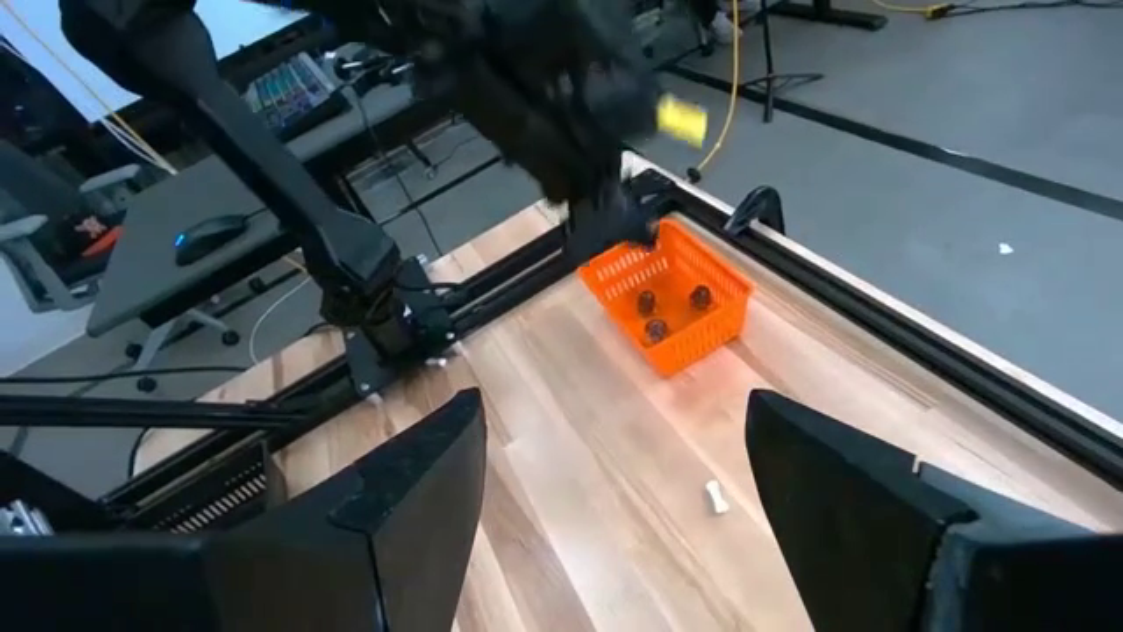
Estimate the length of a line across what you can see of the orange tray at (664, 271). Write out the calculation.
Actual span ≈ 11.9 cm
Edges: (621, 331), (716, 256)
Span in the image = √((716 − 621)² + (331 − 256)²) = 121 px
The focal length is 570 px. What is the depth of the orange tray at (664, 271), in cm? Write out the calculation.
Distance = focal length × actual span / span in the image = 570 × 11.9 / 121 = 56.1 cm
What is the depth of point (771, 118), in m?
2.402
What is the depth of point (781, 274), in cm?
56.1
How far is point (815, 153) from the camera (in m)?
2.133
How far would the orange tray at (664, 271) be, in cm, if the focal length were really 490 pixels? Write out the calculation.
Distance = focal length × actual span / span in the image = 490 × 11.9 / 121 = 48.2 cm
